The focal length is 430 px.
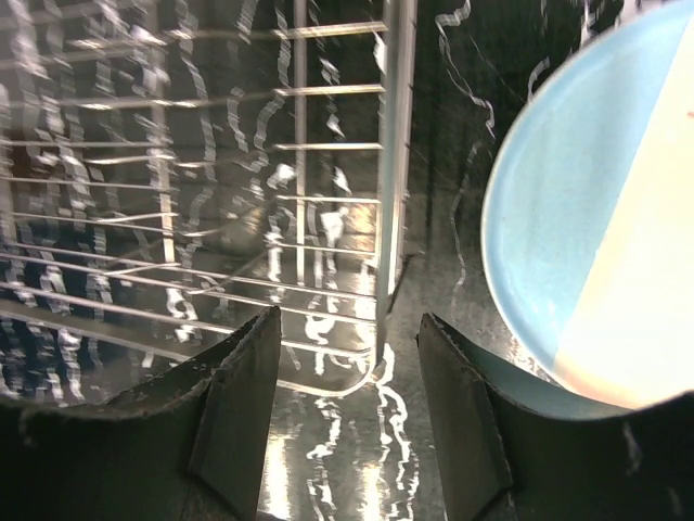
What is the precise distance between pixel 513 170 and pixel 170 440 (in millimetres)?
210

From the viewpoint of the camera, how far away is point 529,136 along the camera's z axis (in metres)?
0.216

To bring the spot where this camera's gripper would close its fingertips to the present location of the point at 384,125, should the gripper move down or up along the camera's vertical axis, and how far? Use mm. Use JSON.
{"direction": "up", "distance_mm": 103}

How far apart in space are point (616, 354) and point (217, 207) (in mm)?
273

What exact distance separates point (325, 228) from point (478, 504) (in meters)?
0.220

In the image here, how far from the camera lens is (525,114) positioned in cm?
21.3

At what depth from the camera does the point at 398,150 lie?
0.832 feet

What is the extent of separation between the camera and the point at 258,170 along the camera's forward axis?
11.58 inches

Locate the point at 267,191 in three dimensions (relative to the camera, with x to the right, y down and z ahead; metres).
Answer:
(-0.058, -0.051, 0.295)

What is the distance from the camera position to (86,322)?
0.406 metres

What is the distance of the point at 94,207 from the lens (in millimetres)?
367

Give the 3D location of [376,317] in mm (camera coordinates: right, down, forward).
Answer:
(17, 35, 283)

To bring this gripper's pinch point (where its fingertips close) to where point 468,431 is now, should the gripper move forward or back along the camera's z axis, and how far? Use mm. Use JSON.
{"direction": "back", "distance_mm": 65}

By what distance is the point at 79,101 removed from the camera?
346 mm

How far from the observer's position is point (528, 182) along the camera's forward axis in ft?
0.728

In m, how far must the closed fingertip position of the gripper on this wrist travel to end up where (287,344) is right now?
0.178

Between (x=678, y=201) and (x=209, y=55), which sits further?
(x=209, y=55)

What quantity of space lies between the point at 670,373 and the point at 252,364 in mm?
220

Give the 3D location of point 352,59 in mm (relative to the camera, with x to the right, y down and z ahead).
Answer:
(1, -123, 252)

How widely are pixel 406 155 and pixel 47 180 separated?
1.105ft

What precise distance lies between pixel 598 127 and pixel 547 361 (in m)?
0.125

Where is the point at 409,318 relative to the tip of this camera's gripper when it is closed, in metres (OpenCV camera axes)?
(0.039, 0.015, 0.125)

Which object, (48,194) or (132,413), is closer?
(132,413)

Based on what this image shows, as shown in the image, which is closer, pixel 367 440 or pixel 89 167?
pixel 367 440

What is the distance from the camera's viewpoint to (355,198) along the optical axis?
27.1 cm

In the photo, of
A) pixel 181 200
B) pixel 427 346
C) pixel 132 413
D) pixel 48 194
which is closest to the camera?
pixel 132 413

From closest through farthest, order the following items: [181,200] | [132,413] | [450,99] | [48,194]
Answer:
1. [132,413]
2. [450,99]
3. [181,200]
4. [48,194]
